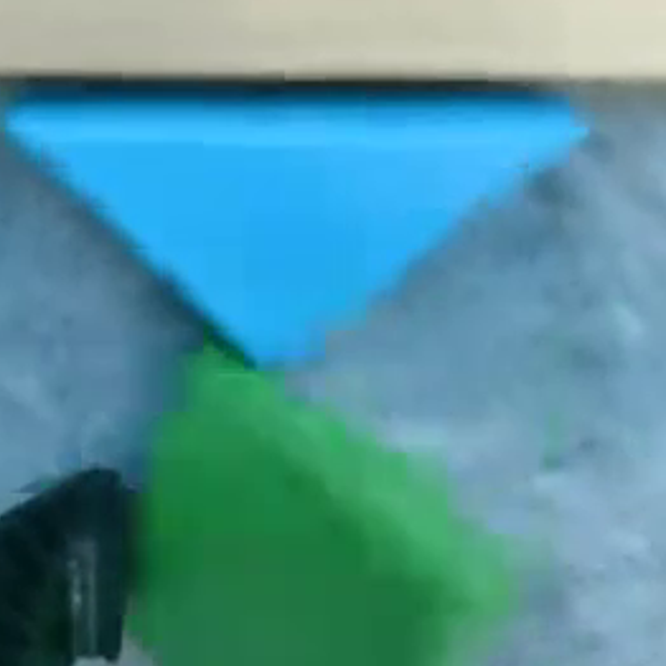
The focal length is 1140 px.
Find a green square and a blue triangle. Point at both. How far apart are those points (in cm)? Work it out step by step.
Green square: at (316, 608), depth ≈ 9.9 cm
Blue triangle: at (285, 214), depth ≈ 9.7 cm
Offset across the image ≈ 3.4 cm
Depth offset = 9.9 − 9.7 = 0.2 cm
Straight-line distance = √(offset across the image² + depth offset²) = √(3.4² + 0.2²) = 3.4 cm
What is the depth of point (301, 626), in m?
0.100
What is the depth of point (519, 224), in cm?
10.6
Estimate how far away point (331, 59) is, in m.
0.091
